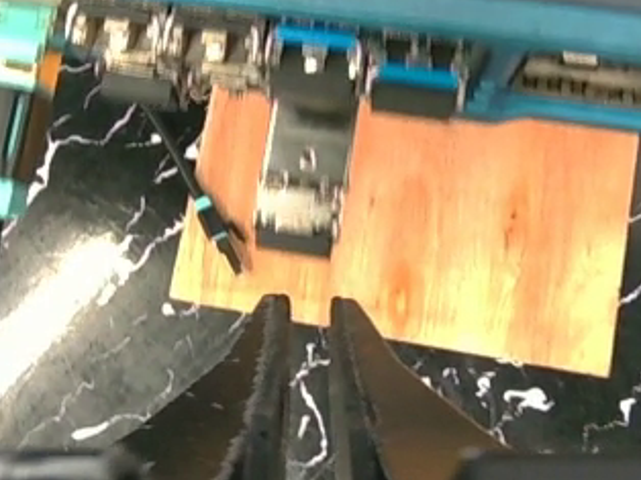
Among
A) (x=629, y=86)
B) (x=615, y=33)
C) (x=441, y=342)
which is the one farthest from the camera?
(x=441, y=342)

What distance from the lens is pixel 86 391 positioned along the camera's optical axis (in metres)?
0.41

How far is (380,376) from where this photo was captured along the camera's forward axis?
10.5 cm

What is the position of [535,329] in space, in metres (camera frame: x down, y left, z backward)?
(0.044, -0.107, -0.400)

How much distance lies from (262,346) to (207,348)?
0.30 meters

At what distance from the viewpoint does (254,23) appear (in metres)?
0.11

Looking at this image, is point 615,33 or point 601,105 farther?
point 601,105

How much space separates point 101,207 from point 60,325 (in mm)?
65

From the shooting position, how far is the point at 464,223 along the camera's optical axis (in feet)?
1.33

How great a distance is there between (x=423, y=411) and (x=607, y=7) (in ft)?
0.18

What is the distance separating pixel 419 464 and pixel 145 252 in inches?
14.03

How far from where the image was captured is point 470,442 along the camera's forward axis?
0.09 meters

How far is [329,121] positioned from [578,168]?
0.31 m

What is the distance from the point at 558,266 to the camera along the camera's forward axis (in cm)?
40.3

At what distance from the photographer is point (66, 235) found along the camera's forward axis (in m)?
0.42

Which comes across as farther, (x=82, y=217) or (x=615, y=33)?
(x=82, y=217)

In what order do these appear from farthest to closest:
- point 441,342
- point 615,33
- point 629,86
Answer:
point 441,342, point 629,86, point 615,33

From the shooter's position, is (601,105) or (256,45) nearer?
(256,45)

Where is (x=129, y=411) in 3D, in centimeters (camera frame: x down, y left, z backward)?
(8.7, 9.7, -40.9)

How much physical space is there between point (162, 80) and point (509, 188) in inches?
12.03

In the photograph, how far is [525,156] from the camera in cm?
40.9

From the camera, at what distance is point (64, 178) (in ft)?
1.38

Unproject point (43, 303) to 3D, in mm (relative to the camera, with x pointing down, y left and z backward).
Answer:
(33, 144, -415)
